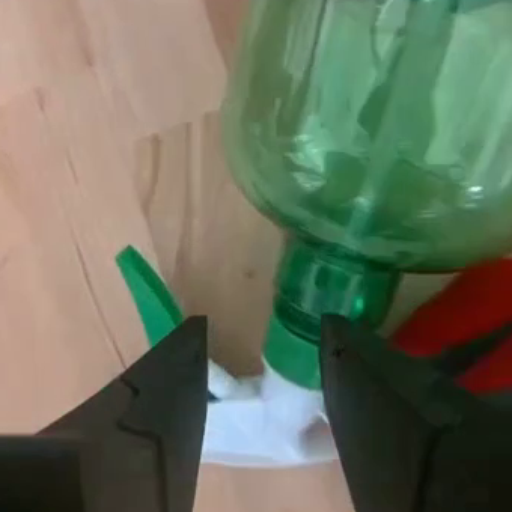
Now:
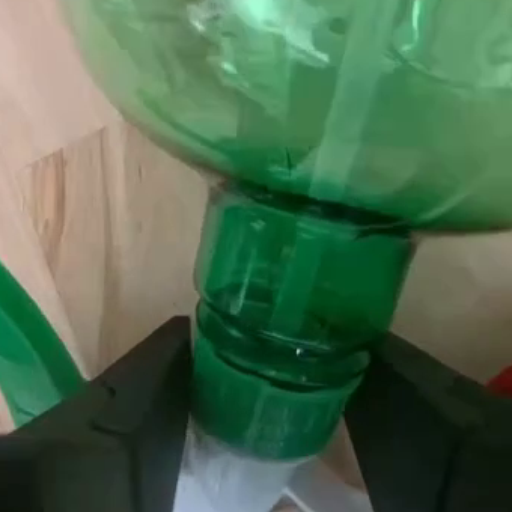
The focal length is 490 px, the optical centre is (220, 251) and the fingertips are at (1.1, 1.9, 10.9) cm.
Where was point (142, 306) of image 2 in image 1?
[207, 241]
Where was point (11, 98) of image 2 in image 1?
[123, 94]
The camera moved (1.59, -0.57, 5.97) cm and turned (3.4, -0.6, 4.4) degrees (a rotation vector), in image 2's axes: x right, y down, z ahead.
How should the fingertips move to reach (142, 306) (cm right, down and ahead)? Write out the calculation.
Same point in image 1: (207, 241)
Lens distortion: small
With the camera's turn undone = (207, 241) rotated by (-3.4, 0.6, -4.4) degrees = (213, 271)
Shift in x = 213 - 142 = 71 px
Pixels from centre = 213 - 220 = -7 px
Depth = (focal length · move right - pixels from centre · move ahead) / shift = (490 · 1.59 - (-7) · 5.97) / 71 = (779.1 - (-41.79)) / 71 = 820.89 / 71 = 11.6 cm
Right of the camera = (x - centre x) · depth / focal length = (142 - 220) · 11.6 / 490 = -1.8 cm
Down from the camera = (y - centre y) · depth / focal length = (306 - 251) · 11.6 / 490 = 1.3 cm
Offset = (right, down, depth) - fingertips = (-1.8, 1.3, 11.6) - (1.1, 1.9, 10.9) = (-2.9, -0.6, 0.7) cm
Would closing now pinch that exact spot? maybe
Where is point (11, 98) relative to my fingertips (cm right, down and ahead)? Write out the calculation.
Same point in image 1: (123, 94)
Lens distortion: small
With the camera's turn undone = (123, 94) rotated by (-3.4, 0.6, -4.4) degrees = (119, 133)
Shift in x = 119 - 11 = 108 px
Pixels from centre = 119 - 220 = -101 px
Depth = (focal length · move right - pixels from centre · move ahead) / shift = (490 · 1.59 - (-101) · 5.97) / 108 = (779.1 - (-602.97)) / 108 = 1382.07 / 108 = 12.8 cm
Right of the camera = (x - centre x) · depth / focal length = (11 - 220) · 12.8 / 490 = -5.5 cm
Down from the camera = (y - centre y) · depth / focal length = (98 - 251) · 12.8 / 490 = -4.0 cm
Offset = (right, down, depth) - fingertips = (-5.5, -4.0, 12.8) - (1.1, 1.9, 10.9) = (-6.6, -5.9, 1.9) cm
Would closing now pinch that exact spot? no
